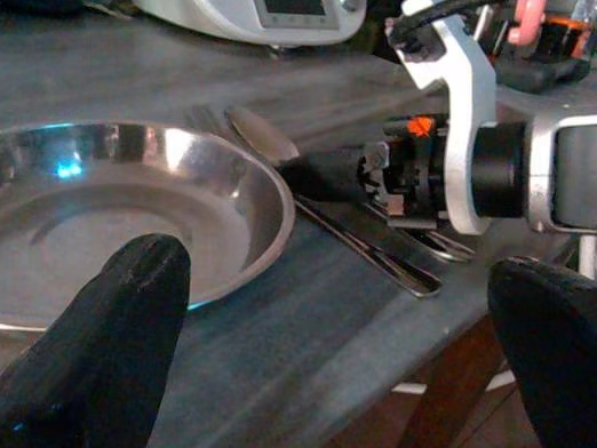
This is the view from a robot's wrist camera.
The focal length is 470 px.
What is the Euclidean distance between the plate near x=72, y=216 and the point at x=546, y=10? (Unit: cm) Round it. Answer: They're about 75 centimetres apart.
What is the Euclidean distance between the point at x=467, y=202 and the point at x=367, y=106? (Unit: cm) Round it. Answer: They're about 26 centimetres apart.
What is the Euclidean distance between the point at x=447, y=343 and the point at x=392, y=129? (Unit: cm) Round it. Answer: They're about 10 centimetres apart.
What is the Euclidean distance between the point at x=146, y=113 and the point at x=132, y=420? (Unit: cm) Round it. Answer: They're about 31 centimetres apart.
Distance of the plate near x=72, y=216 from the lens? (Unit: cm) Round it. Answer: Depth: 23 centimetres.
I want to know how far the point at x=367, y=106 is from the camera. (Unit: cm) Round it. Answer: About 44 centimetres.
